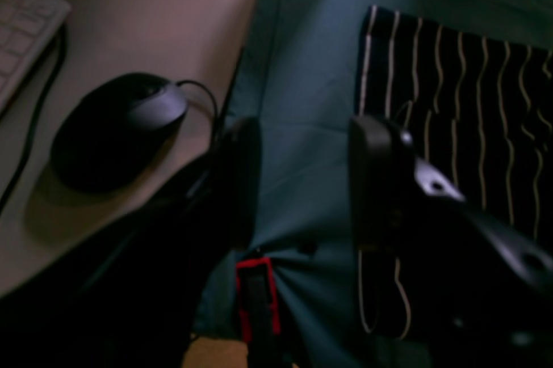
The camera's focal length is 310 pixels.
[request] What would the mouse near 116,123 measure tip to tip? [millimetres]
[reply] About 103mm.
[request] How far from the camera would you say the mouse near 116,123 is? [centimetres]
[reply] Close to 21.8cm.
